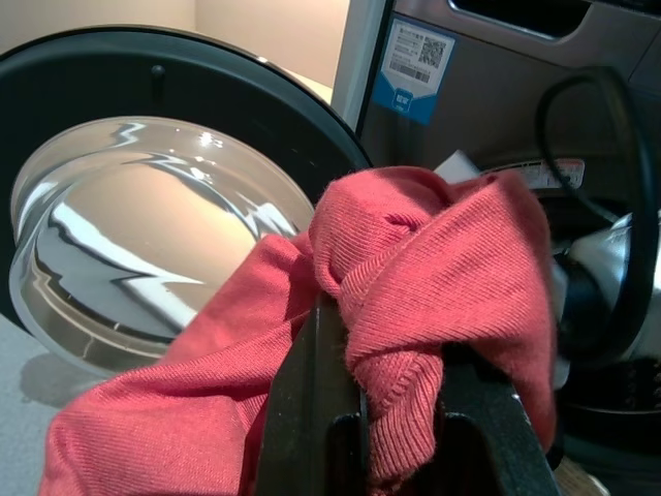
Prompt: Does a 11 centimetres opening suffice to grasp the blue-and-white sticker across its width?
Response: yep

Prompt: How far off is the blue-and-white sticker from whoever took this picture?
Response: 34.4 centimetres

